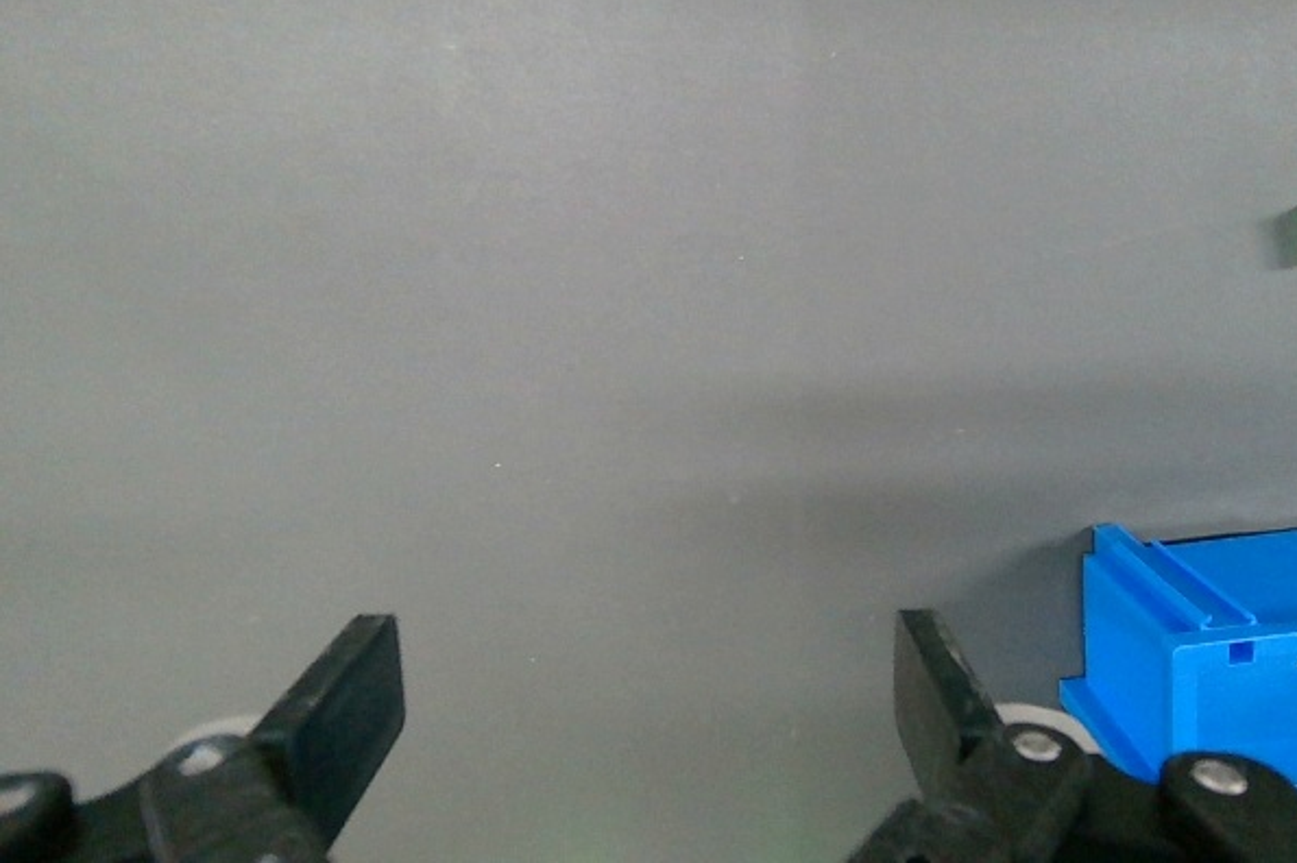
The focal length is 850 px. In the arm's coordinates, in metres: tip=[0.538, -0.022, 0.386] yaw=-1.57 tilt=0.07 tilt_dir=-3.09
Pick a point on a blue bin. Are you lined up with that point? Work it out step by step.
Blue bin: pixel (1232, 643)
Where the gripper would land: (686, 348)
Error right in the image: about 0.275 m
Error up in the image: about -0.133 m
Image right, in the arm's axes = (cos(yaw), sin(yaw)) = (cos(-1.57), sin(-1.57)) = (0.001, -1.000)
Image up, in the arm's axes = (-sin(yaw), cos(yaw)) = (1.000, 0.001)
Move = error right * image right + error up * image up = 0.275 * (0.001, -1.000) + (-0.133) * (1.000, 0.001) = (-0.133, -0.275) m
Target = tip + move = (0.538, -0.022) + (-0.133, -0.275) = (0.405, -0.297) m
Distance to move = sqrt((-0.133)^2 + (-0.275)^2) = 0.305 m
Lined up (within 0.02 m)? 0.305 >= 0.02, so no
